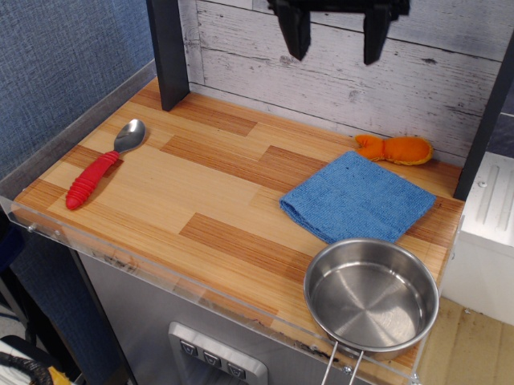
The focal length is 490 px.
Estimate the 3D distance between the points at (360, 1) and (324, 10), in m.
0.027
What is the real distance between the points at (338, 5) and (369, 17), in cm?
2.5
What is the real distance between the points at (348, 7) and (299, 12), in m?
0.037
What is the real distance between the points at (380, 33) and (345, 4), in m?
0.031
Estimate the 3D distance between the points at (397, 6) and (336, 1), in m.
0.042
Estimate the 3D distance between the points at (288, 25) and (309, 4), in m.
0.021
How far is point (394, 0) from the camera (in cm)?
32.8
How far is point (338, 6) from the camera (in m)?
0.342
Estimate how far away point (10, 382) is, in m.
0.254
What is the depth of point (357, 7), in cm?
33.8
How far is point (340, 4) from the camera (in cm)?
34.0
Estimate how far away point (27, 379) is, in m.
0.255
